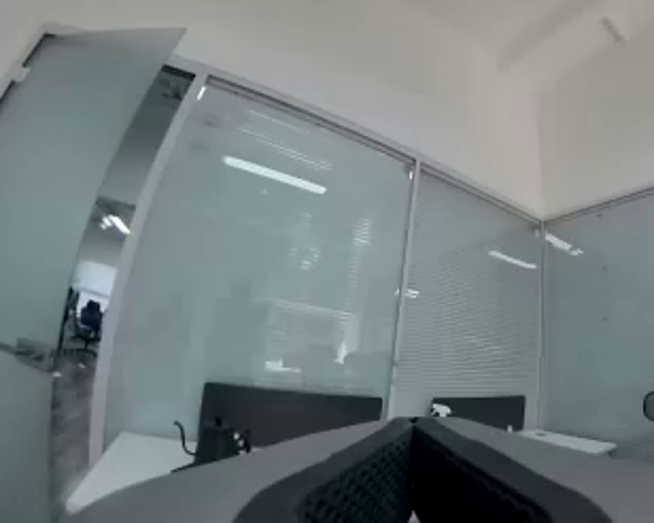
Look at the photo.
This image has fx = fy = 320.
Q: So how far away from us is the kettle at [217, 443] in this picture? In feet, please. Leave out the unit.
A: 3.1
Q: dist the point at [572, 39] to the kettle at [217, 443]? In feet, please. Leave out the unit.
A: 11.6
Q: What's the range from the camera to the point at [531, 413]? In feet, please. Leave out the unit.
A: 6.0
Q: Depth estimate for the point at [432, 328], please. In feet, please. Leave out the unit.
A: 5.6
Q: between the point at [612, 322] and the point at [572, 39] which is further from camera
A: point at [572, 39]
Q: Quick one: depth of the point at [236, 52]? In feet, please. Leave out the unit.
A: 5.2
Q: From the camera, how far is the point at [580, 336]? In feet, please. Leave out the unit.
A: 5.6
